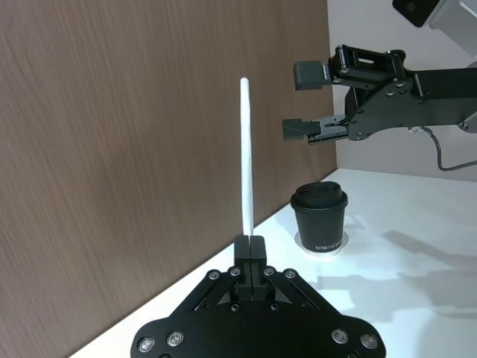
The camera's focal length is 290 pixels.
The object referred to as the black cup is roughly 0.113 m long.
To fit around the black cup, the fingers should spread 0.073 m.
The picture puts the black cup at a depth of 0.433 m.
